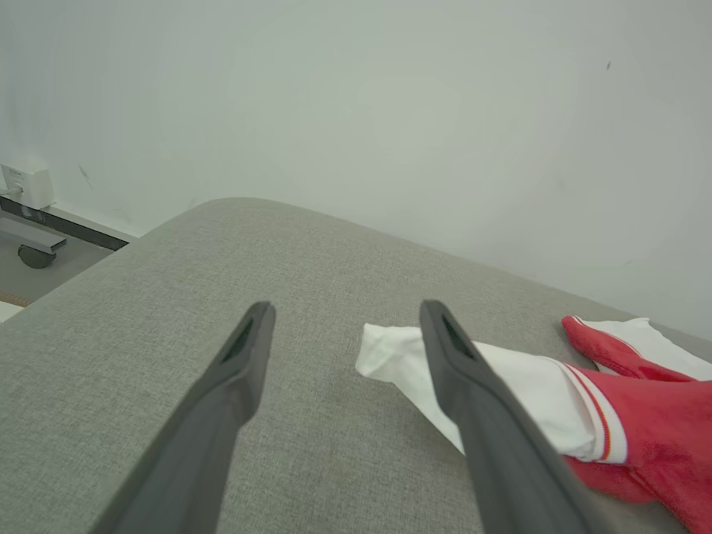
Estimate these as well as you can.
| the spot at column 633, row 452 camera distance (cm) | 17.7 |
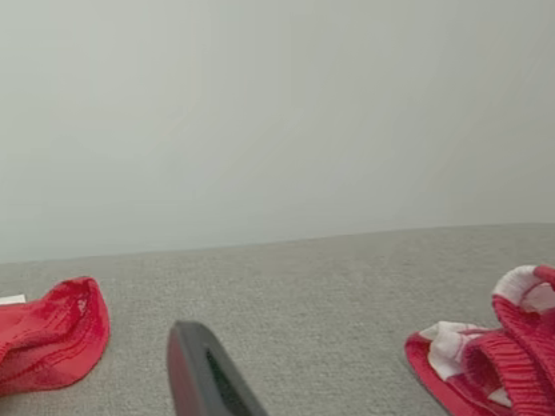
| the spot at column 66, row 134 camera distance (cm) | 55.6 |
